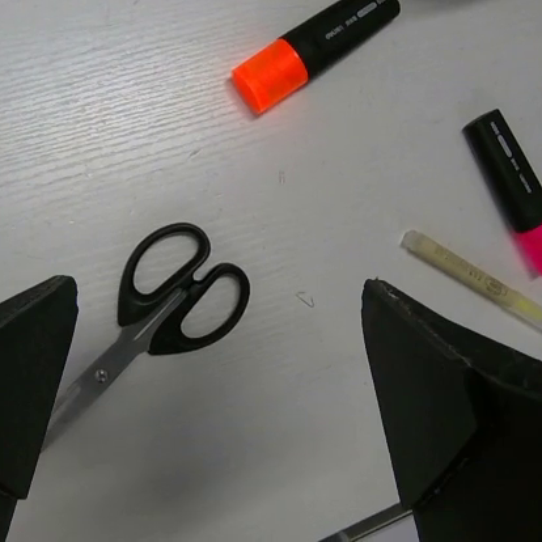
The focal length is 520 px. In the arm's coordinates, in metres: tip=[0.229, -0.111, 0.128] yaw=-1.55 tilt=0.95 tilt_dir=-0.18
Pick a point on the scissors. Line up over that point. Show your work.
Scissors: pixel (149, 318)
Going straight down, the gripper lands at: (162, 272)
Error right in the picture ≈ -0.005 m
Error up in the picture ≈ -0.023 m
Picture right, in the arm's axes = (cos(yaw), sin(yaw)) = (cos(-1.55), sin(-1.55)) = (0.021, -1.000)
Picture up, in the arm's axes = (-sin(yaw), cos(yaw)) = (1.000, 0.021)
Move = error right × picture right + error up × picture up = -0.005 × (0.021, -1.000) + (-0.023) × (1.000, 0.021) = (-0.023, 0.005) m
Goal = tip + move = (0.229, -0.111) + (-0.023, 0.005) = (0.206, -0.106) m
Length of the move = √((-0.023)² + 0.005²) = 0.024 m
Already lined up (within 0.02 m)? 0.024 ≥ 0.02, so no
